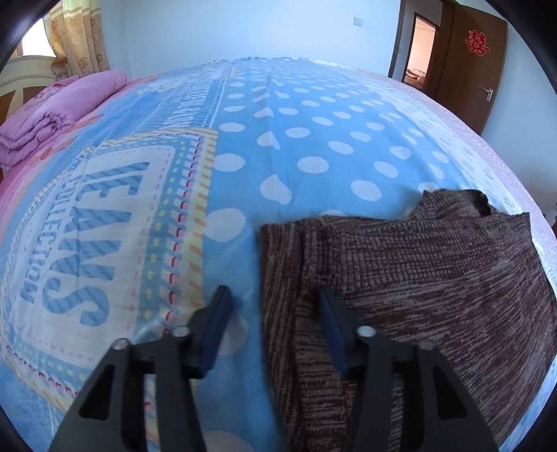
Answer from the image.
What depth would a depth sensor at the camera report for the surface at (191, 225)?
Approx. 14.4 cm
Please tell me the depth of the surface at (116, 237) as seen from the camera.
Approx. 13.5 cm
Which one is more distant from the lens: the surface at (138, 256) or the surface at (212, 341)?
The surface at (138, 256)
Depth comparison between the surface at (432, 158) and the surface at (408, 292): which is farther?
The surface at (432, 158)
